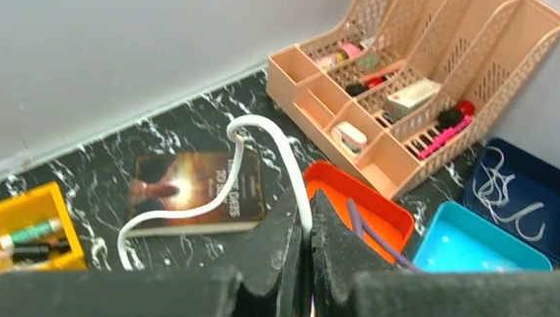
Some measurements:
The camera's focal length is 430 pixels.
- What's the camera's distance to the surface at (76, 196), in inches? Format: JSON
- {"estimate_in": 26.5}
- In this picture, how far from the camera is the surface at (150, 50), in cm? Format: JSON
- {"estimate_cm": 70.9}
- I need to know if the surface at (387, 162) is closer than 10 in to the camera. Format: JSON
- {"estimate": false}
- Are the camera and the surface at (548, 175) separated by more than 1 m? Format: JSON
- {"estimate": false}
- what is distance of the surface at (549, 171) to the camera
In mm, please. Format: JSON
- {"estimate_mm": 730}
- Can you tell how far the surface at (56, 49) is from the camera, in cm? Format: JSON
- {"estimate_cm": 61.3}
